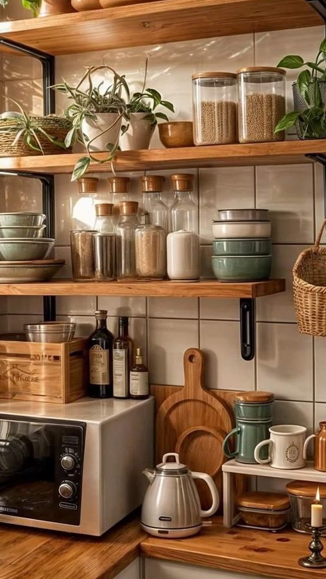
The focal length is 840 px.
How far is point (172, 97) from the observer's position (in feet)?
7.34

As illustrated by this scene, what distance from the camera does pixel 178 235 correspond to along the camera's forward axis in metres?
2.05

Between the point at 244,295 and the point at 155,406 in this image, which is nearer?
the point at 244,295

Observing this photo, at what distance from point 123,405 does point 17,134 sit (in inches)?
29.2

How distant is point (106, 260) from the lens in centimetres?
217

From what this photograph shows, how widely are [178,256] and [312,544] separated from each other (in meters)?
0.72

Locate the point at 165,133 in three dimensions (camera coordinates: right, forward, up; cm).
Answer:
(1, 206, 38)

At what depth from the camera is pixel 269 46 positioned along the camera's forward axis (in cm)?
212

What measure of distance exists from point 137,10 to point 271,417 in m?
1.05

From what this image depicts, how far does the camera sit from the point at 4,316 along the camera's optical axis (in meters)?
2.49

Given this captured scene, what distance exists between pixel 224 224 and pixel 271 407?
0.48 meters

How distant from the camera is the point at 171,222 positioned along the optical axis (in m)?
2.20

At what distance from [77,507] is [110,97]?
3.25 feet

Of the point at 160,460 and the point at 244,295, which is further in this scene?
the point at 160,460

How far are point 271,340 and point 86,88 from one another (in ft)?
2.87

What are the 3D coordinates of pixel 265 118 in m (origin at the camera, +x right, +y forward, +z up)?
(0.23, 1.91, 0.39)

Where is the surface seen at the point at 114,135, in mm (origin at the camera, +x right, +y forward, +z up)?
(-120, 2070, 380)

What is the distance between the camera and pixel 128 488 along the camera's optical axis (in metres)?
2.10

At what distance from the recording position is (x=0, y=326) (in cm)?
248

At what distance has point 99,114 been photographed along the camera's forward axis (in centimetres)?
206
